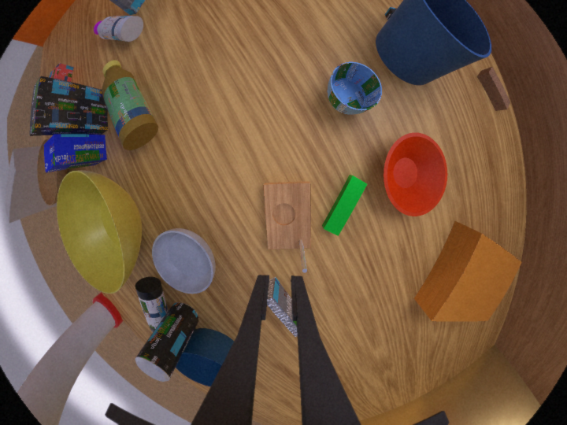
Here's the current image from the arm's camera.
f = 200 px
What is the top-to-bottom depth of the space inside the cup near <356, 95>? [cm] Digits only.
3.9
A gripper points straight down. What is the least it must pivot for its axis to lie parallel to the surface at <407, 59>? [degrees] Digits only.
0
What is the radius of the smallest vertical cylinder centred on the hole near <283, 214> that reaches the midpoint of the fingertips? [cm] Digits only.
0.6
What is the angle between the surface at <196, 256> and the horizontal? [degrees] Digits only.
0
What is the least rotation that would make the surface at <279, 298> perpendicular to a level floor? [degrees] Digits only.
1
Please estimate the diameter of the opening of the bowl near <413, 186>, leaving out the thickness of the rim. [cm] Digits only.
8.8
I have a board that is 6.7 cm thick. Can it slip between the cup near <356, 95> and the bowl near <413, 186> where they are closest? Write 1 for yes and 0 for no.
0
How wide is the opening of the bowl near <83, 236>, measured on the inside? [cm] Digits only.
17.2
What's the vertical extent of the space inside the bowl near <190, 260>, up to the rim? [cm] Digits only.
2.5
